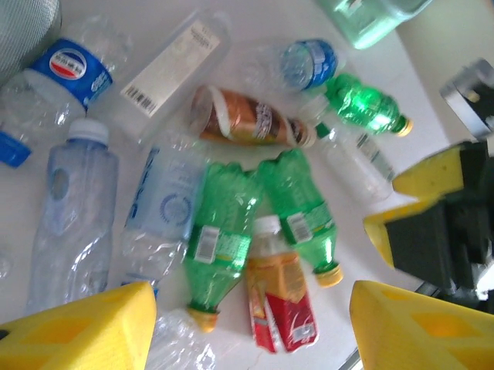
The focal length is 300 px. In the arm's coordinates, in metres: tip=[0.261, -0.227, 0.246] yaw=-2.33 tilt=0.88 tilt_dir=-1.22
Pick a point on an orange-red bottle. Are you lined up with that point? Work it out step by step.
Orange-red bottle: at (272, 270)
Spot straight below the gripper: (138, 286)
Gap right in the picture ≈ 0.116 m
Gap up in the picture ≈ 0.015 m
Picture right, in the arm's axes = (cos(yaw), sin(yaw)) = (cos(-2.33), sin(-2.33)) = (-0.688, -0.725)
Picture up, in the arm's axes = (-sin(yaw), cos(yaw)) = (0.725, -0.688)
Move = gap right * picture right + gap up * picture up = 0.116 * (-0.688, -0.725) + 0.015 * (0.725, -0.688) = (-0.069, -0.094) m
New position = tip + move = (0.261, -0.227) + (-0.069, -0.094) = (0.192, -0.321) m
Distance to move = sqrt((-0.069)^2 + (-0.094)^2) = 0.117 m
Lined up (within 0.02 m)? 0.117 >= 0.02, so no
